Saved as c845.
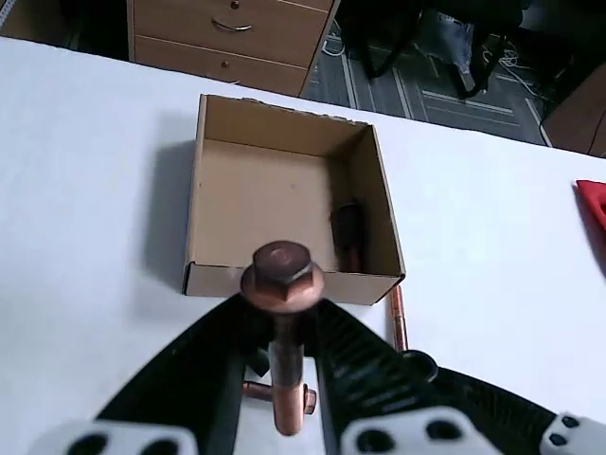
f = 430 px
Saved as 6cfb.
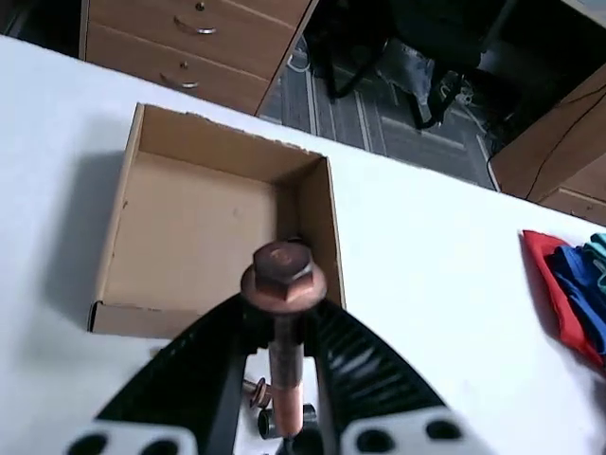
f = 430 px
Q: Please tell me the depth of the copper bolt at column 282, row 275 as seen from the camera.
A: 11.3 cm.
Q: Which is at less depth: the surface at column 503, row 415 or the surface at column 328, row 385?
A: The surface at column 328, row 385.
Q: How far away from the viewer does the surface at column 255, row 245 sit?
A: 34.4 cm.
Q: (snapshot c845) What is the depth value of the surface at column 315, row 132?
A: 38.8 cm.
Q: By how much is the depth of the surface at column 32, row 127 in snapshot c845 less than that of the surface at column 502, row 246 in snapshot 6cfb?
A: 14.3 cm.
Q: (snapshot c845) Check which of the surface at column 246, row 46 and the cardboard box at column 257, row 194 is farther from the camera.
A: The surface at column 246, row 46.
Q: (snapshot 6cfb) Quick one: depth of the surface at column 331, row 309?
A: 11.6 cm.
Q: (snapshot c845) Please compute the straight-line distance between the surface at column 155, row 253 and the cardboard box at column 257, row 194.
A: 10.0 cm.
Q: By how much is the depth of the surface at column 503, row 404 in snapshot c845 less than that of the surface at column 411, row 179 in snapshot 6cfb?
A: 29.9 cm.
